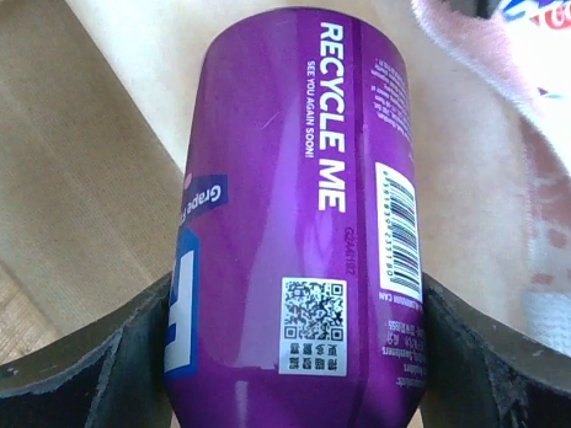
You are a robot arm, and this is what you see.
| depth of pixel <339, 265> (centimeters) | 10 |
| which nearer pixel <389, 197> or pixel <134, 84> | pixel <389, 197> |
| camera-to-pixel <295, 106> distance (centimeters) | 12 |
